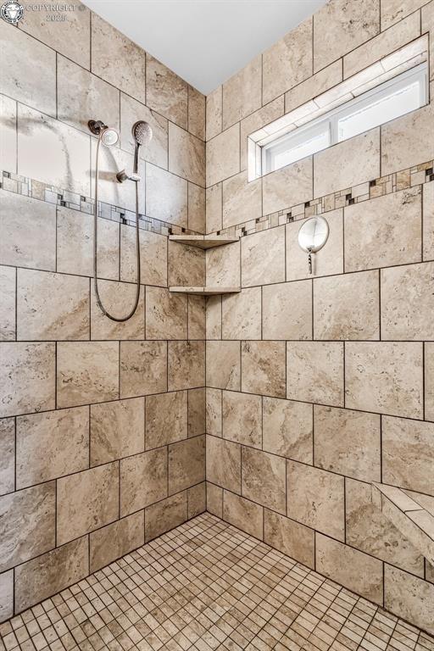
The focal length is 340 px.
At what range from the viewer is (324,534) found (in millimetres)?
1641

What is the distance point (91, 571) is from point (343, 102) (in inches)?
105

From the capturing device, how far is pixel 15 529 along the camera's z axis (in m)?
1.41

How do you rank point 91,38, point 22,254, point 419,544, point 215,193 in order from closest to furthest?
1. point 419,544
2. point 22,254
3. point 91,38
4. point 215,193

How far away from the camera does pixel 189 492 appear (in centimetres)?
214

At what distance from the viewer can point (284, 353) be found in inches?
71.8

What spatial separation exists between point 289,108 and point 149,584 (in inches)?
99.5

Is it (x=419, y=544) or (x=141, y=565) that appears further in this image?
(x=141, y=565)

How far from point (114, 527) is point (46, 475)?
499 mm

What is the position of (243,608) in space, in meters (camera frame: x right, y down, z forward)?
(0.12, 1.22, 1.46)

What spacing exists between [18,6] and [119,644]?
2.64 metres

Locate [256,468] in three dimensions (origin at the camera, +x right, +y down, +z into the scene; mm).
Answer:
(226, 819, 1944)

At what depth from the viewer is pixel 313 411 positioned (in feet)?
5.55

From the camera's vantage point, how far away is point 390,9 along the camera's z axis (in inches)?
58.4

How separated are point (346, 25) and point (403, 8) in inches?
10.2

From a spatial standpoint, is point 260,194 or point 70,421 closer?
point 70,421

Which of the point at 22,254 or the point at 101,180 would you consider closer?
the point at 22,254

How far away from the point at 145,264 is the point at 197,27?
1290mm

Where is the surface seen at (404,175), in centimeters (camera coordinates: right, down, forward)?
(79, -63, 142)

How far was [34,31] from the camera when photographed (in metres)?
1.51

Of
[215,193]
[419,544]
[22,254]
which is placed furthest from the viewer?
[215,193]

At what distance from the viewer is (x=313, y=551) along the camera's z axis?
5.53 ft

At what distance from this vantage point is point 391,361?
1440 mm
